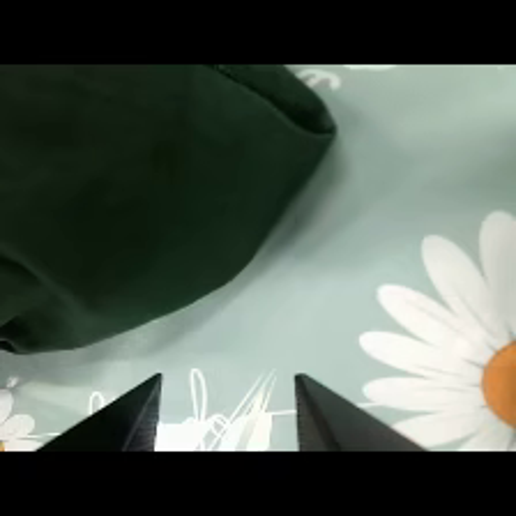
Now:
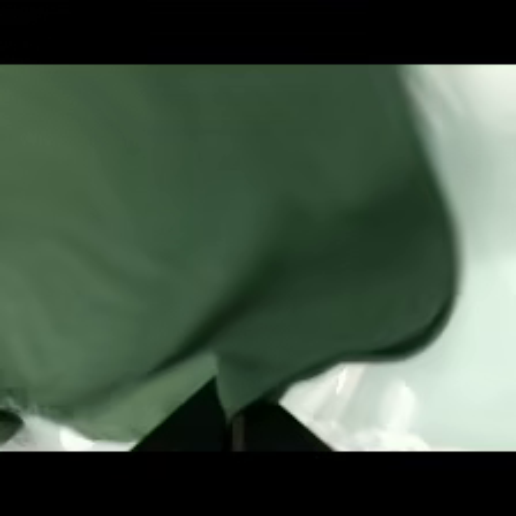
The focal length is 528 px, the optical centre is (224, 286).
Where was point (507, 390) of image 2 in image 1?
[277, 344]
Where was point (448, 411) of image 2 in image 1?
[246, 379]
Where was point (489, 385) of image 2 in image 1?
[264, 344]
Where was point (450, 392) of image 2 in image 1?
[241, 361]
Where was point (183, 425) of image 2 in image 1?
on the gripper
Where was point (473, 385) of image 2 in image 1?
[254, 348]
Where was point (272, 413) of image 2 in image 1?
on the gripper
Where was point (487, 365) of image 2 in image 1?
[256, 326]
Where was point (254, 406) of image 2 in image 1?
on the gripper
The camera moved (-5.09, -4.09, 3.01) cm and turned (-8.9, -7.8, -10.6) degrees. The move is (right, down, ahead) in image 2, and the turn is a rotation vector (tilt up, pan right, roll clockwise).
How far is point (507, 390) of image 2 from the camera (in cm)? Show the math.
Match in image 1: (277, 344)
Lens distortion: small
With the camera's turn undone = (277, 344) rotated by (8.9, 7.8, 10.6) degrees = (346, 278)
Shift in x = 346 - 507 = -161 px
Pixels from centre = 346 - 224 = 122 px
Depth = (focal length * move right - pixels from centre * move ahead) / shift = (528 * (-5.09) - 122 * 3.01) / (-161) = (-2687.52 - 367.22) / (-161) = -3054.74 / (-161) = 19.0 cm
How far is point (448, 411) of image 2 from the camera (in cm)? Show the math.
Match in image 1: (246, 379)
Lens distortion: small
With the camera's turn undone = (246, 379) rotated by (8.9, 7.8, 10.6) degrees = (308, 306)
Shift in x = 308 - 448 = -140 px
Pixels from centre = 308 - 224 = 84 px
Depth = (focal length * move right - pixels from centre * move ahead) / shift = (528 * (-5.09) - 84 * 3.01) / (-140) = (-2687.52 - 252.84) / (-140) = -2940.36 / (-140) = 21.0 cm
